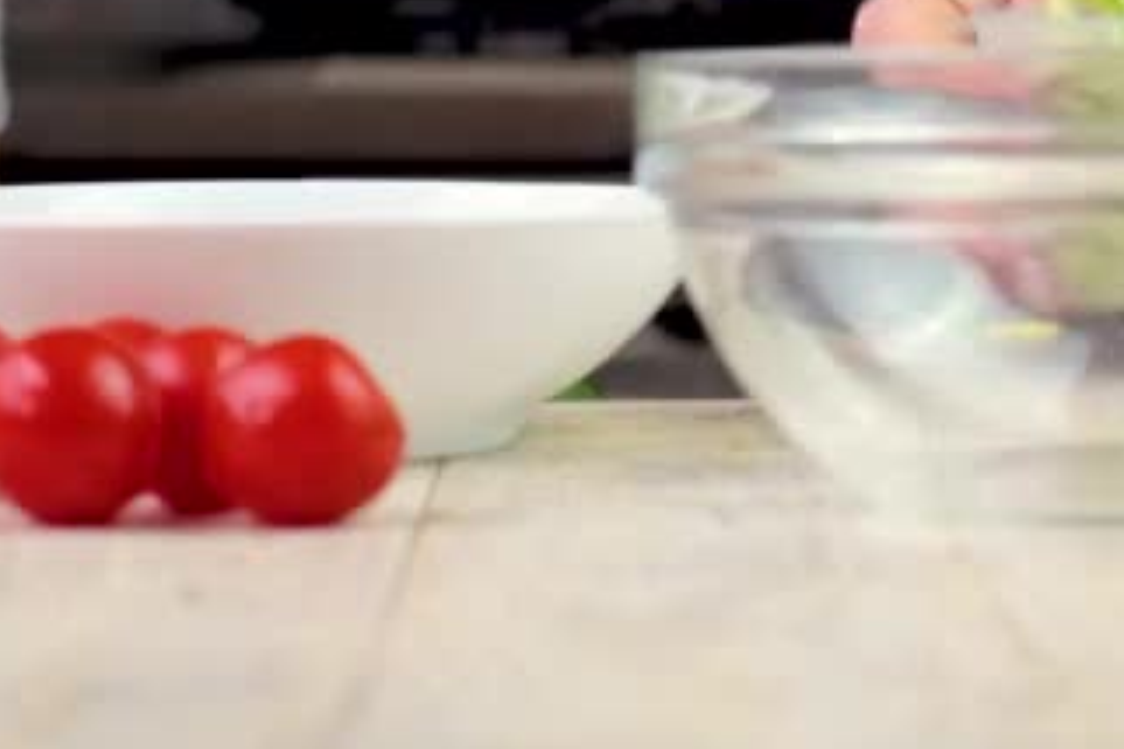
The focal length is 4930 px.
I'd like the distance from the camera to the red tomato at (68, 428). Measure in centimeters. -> 99.0 cm
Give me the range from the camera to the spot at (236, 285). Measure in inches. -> 42.5 in
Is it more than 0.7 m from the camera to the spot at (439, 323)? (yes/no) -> yes
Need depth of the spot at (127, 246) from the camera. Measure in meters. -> 1.080 m
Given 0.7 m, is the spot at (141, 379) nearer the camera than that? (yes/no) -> no
